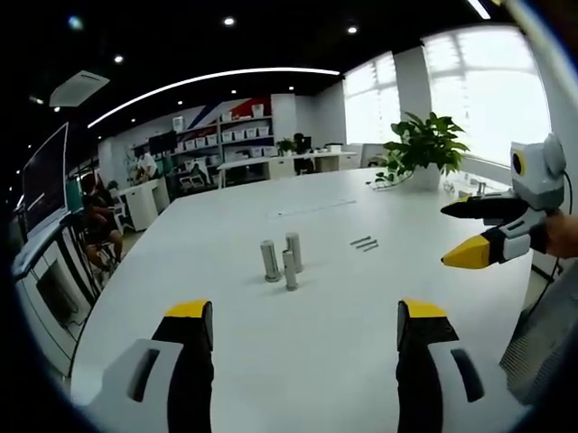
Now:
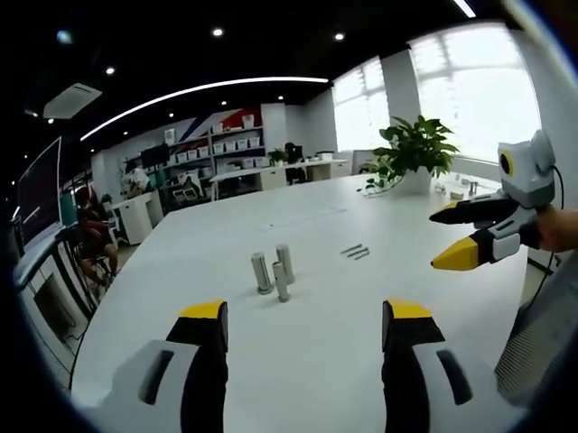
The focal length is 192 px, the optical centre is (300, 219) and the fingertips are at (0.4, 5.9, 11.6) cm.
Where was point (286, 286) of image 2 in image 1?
[295, 275]
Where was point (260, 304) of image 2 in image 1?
[268, 291]
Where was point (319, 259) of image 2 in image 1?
[328, 249]
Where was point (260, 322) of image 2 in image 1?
[267, 310]
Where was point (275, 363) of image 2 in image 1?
[282, 352]
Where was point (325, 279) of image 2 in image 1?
[334, 269]
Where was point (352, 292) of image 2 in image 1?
[361, 284]
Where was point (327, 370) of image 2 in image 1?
[335, 362]
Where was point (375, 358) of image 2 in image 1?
[388, 356]
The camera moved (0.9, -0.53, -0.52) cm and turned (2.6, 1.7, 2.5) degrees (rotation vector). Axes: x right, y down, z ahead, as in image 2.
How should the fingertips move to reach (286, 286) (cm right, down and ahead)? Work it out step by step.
Same point in image 1: (295, 275)
Lens distortion: small
Without the rotation = (295, 275) rotated by (-2.6, -1.7, -2.5) degrees = (292, 285)
Shift in x = 292 - 286 = 6 px, too small to triangulate
Estimated depth ≈ 25.9 cm
Right of the camera ≈ -1.9 cm
Down from the camera ≈ 9.5 cm
From the fingertips = (right, down, depth) - fingertips = (-1.9, 9.5, 25.9) - (0.4, 5.9, 11.6) = (-2.3, 3.6, 14.3) cm
Is that point where the fingertips would close? no
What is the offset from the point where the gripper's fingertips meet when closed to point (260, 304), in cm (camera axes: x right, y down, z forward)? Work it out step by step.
Same point in image 1: (268, 291)
Lens distortion: small
Without the rotation = (268, 291) rotated by (-2.6, -1.7, -2.5) degrees = (265, 303)
Shift in x = 265 - 260 = 5 px, too small to triangulate
Estimated depth ≈ 25.6 cm
Right of the camera ≈ -5.8 cm
Down from the camera ≈ 12.3 cm
From the fingertips = (right, down, depth) - fingertips = (-5.8, 12.3, 25.6) - (0.4, 5.9, 11.6) = (-6.2, 6.4, 14.0) cm
Is that point where the fingertips would close? no
